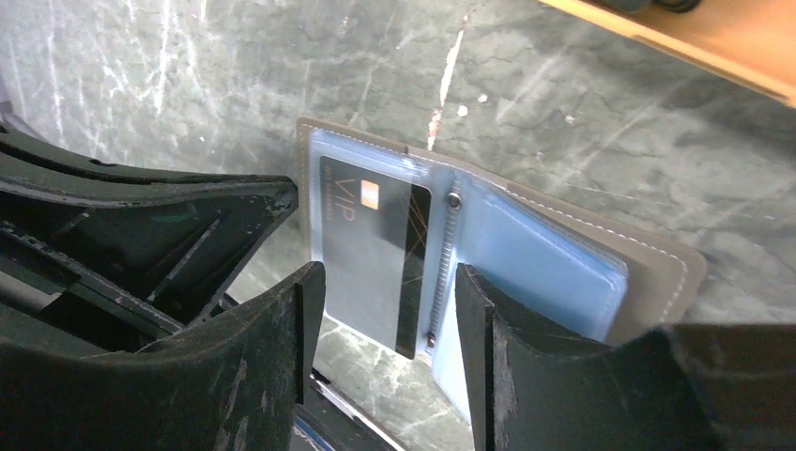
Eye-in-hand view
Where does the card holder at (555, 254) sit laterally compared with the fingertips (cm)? right: 5.2 centimeters
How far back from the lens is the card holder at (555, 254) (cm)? about 12.7 centimeters
